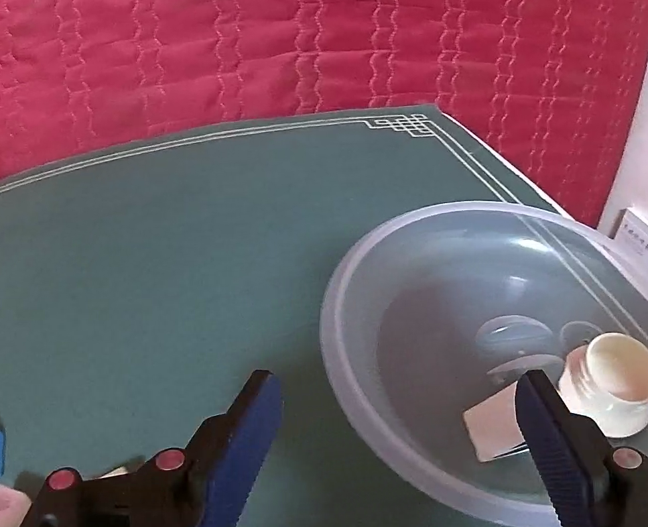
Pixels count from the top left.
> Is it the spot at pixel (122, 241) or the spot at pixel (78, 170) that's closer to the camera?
spot at pixel (122, 241)
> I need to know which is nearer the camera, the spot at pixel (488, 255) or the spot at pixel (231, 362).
spot at pixel (231, 362)
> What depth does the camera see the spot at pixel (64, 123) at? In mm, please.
428
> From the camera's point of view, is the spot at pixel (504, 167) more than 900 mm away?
No
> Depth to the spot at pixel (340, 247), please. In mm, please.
299
